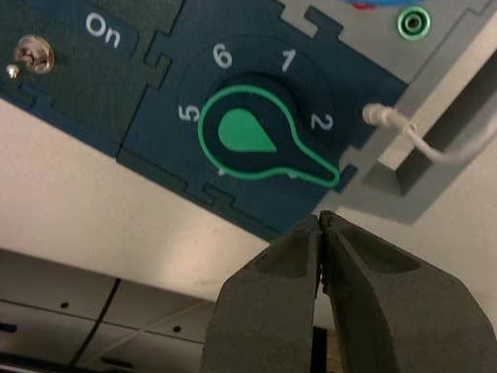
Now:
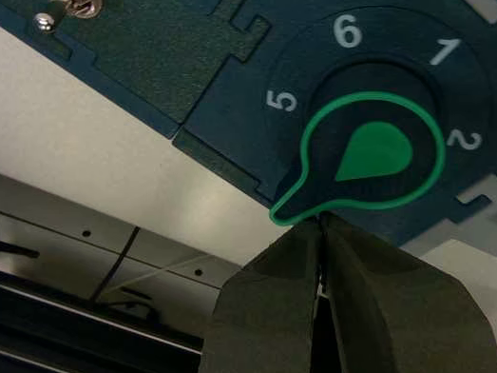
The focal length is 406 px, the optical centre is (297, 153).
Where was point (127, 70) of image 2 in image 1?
[76, 107]
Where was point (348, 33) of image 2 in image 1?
[223, 57]
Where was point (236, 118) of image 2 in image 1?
[159, 132]
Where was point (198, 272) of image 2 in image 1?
[176, 329]
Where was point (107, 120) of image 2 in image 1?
[74, 175]
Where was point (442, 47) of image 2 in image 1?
[286, 57]
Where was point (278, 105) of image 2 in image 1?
[187, 116]
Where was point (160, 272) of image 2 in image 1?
[138, 334]
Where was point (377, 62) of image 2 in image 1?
[247, 74]
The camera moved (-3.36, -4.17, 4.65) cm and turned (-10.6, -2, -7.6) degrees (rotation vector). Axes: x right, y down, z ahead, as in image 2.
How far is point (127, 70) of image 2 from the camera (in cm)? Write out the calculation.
Same point in image 1: (76, 107)
Lens distortion: small
With the camera's turn undone = (76, 107) rotated by (10.6, 2, 7.6) degrees = (98, 1)
Shift in y = 1 - 70 = -69 px
Pixels from centre = 1 - 153 = -152 px
Depth = (focal length * move down - pixels from centre * move ahead) / shift = (406 * (-4.17) - (-152) * 4.65) / (-69) = (-1693.02 - (-706.8)) / (-69) = -986.22 / (-69) = 14.3 cm
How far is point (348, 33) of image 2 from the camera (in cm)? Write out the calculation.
Same point in image 1: (223, 57)
Lens distortion: small
With the camera's turn undone = (223, 57) rotated by (10.6, 2, 7.6) degrees = (252, -35)
Shift in x = 252 - 348 = -96 px
Pixels from centre = 252 - 297 = -45 px
Depth = (focal length * move right - pixels from centre * move ahead) / shift = (406 * (-3.36) - (-45) * 4.65) / (-96) = (-1364.16 - (-209.25)) / (-96) = -1154.91 / (-96) = 12.0 cm
